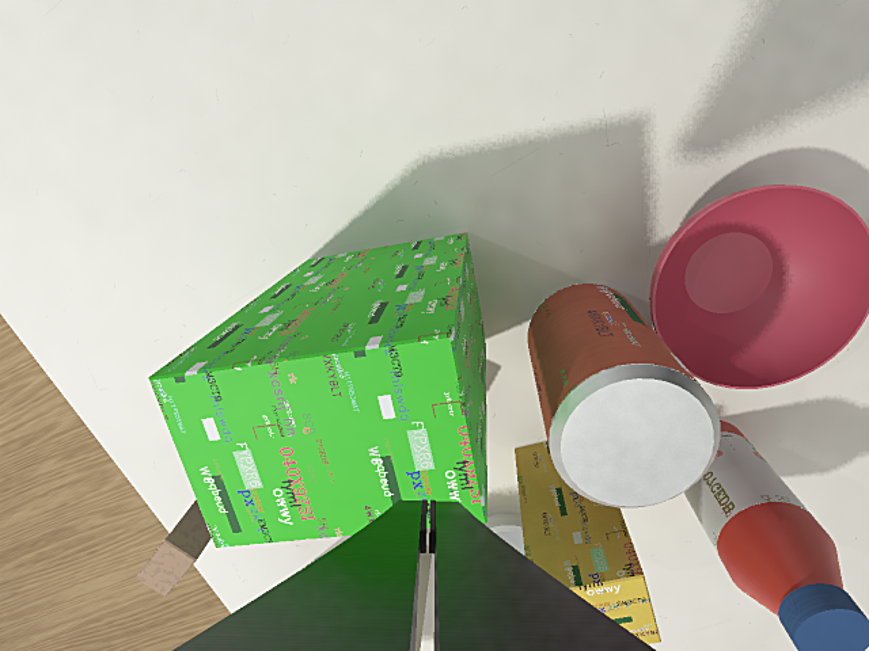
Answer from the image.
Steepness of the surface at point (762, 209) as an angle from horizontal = 44°
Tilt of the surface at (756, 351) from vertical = 38°
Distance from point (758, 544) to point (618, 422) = 0.11 meters
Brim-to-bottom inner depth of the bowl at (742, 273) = 0.04 meters
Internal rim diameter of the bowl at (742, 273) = 0.10 meters
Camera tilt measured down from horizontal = 69°
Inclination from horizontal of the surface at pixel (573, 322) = 90°
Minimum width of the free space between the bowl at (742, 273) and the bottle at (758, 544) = 0.04 meters
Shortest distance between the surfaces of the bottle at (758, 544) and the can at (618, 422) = 0.06 meters
